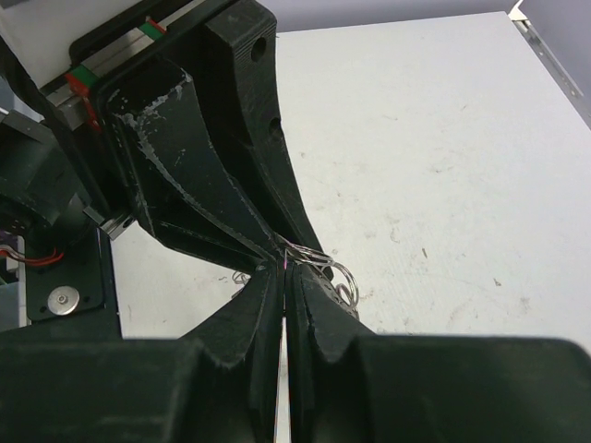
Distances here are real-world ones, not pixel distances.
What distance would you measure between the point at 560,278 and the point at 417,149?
0.239m

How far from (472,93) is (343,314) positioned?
24.60 inches

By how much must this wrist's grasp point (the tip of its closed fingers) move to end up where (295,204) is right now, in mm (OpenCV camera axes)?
(5, -25, 14)

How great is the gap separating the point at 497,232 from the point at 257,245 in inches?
17.74

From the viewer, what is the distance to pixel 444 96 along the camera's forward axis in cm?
60.5

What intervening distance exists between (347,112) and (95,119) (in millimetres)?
488

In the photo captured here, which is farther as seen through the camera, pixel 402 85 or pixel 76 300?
pixel 402 85

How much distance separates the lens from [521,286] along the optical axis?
0.482 metres

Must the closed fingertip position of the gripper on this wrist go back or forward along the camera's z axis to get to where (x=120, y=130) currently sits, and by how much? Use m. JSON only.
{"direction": "back", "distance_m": 0.044}

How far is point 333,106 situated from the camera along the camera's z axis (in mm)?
563

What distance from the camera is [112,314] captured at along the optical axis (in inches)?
15.62

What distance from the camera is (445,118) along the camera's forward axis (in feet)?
1.921

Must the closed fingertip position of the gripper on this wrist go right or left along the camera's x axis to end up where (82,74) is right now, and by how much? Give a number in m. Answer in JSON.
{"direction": "left", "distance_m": 0.050}

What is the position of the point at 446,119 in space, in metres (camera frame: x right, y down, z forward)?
(0.220, -0.149, 0.584)

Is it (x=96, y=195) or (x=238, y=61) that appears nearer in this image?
(x=238, y=61)

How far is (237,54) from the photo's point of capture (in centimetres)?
11.6

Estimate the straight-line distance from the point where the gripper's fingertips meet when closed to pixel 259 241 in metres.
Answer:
0.014

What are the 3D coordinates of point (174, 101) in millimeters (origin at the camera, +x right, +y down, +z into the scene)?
(-32, -32, 105)

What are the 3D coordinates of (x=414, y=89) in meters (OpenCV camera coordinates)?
(0.178, -0.199, 0.602)

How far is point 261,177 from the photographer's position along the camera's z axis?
150mm

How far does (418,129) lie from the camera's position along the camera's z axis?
0.568m

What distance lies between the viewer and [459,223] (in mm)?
507

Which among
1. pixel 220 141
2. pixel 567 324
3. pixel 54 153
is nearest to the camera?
pixel 220 141

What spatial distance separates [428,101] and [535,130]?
0.557ft

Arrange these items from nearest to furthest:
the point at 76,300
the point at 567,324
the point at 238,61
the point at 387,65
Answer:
the point at 238,61, the point at 76,300, the point at 567,324, the point at 387,65

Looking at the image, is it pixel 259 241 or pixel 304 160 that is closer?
pixel 259 241

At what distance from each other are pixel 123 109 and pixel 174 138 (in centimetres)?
1.7
